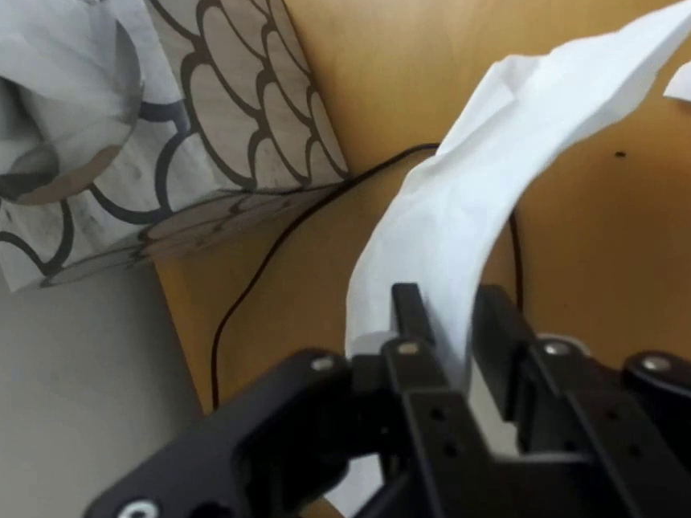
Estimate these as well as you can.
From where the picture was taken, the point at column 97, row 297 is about 14.2 inches away.
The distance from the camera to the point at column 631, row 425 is 3.8 inches.
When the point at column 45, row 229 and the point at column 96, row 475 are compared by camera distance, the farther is the point at column 96, row 475.
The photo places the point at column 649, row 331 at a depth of 11.0 inches.
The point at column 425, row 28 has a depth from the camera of 11.5 inches.
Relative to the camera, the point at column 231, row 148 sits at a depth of 8.4 inches.
